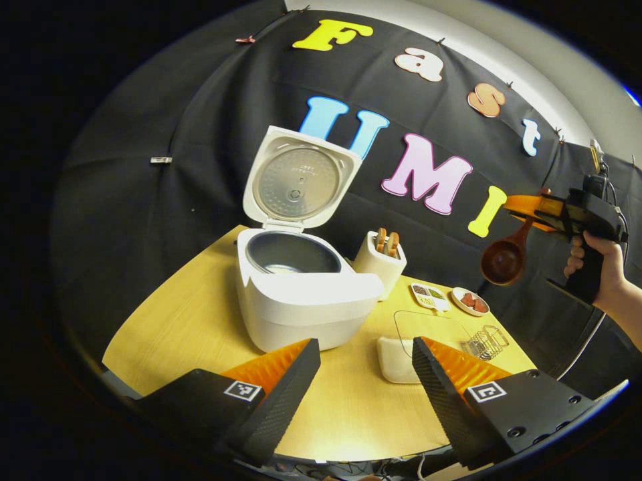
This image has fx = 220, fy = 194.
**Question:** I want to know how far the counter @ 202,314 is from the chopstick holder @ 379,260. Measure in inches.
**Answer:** 18.5

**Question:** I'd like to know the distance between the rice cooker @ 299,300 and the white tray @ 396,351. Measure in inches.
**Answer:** 12.3

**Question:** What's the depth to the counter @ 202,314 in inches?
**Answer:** 14.9

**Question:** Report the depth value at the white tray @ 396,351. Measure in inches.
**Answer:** 16.0

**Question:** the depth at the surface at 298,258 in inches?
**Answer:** 21.0

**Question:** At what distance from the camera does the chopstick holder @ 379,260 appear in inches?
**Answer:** 22.1

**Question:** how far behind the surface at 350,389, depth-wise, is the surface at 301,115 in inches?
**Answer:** 15.5

